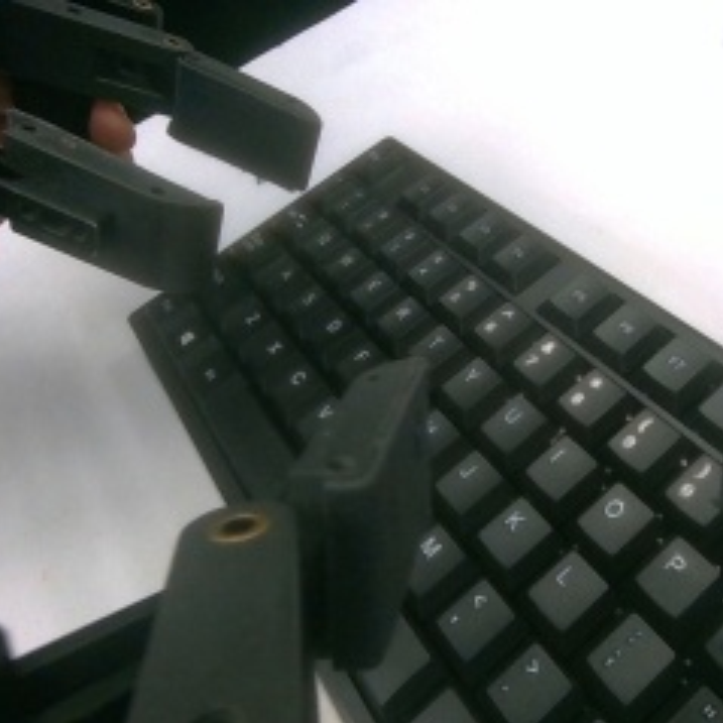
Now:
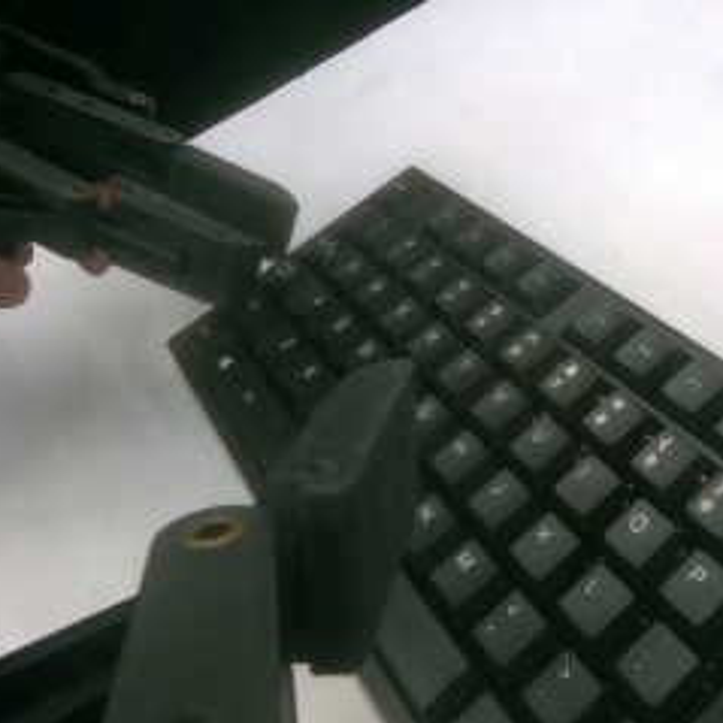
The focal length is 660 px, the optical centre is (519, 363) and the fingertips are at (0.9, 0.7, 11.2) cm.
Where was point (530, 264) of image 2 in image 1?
[509, 237]
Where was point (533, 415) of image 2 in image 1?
[507, 394]
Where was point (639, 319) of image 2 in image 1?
[621, 294]
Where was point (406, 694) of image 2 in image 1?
[365, 689]
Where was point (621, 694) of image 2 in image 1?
[592, 690]
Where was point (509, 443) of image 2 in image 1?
[480, 423]
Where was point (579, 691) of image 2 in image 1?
[547, 687]
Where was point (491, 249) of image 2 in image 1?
[468, 221]
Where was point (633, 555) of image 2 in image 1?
[609, 542]
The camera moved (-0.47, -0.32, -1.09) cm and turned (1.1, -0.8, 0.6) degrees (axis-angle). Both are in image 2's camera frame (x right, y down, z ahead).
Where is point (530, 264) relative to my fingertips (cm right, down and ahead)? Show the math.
In image 1: (509, 237)
Lens distortion: small
Without the rotation = (509, 237) rotated by (-1.1, 0.8, -0.6) degrees = (517, 250)
Parallax in y = 250 - 264 = -14 px
Pixels from centre = 250 - 363 = -113 px
Depth = (focal length * move down - pixels from centre * move ahead) / parallax = (660 * (-0.32) - (-113) * (-1.09)) / (-14) = (-211.2 - 123.17) / (-14) = -334.37 / (-14) = 23.9 cm
Right of the camera = (x - centre x) * depth / focal length = (530 - 519) * 23.9 / 660 = 0.4 cm
Down from the camera = (y - centre y) * depth / focal length = (264 - 363) * 23.9 / 660 = -3.6 cm
From the fingertips = (right, down, depth) - fingertips = (0.4, -3.6, 23.9) - (0.9, 0.7, 11.2) = (-0.5, -4.3, 12.7) cm
Between the fingers? no
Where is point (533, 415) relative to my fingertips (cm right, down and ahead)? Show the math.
In image 1: (507, 394)
Lens distortion: small
Without the rotation = (507, 394) rotated by (-1.1, 0.8, -0.6) degrees = (517, 407)
Parallax in x = 517 - 533 = -16 px
Pixels from centre = 517 - 519 = -2 px
Depth = (focal length * move right - pixels from centre * move ahead) / parallax = (660 * (-0.47) - (-2) * (-1.09)) / (-16) = (-310.2 - 2.18) / (-16) = -312.38 / (-16) = 19.5 cm
Right of the camera = (x - centre x) * depth / focal length = (533 - 519) * 19.5 / 660 = 0.4 cm
Down from the camera = (y - centre y) * depth / focal length = (415 - 363) * 19.5 / 660 = 1.5 cm
From the fingertips = (right, down, depth) - fingertips = (0.4, 1.5, 19.5) - (0.9, 0.7, 11.2) = (-0.5, 0.8, 8.3) cm
Between the fingers? no
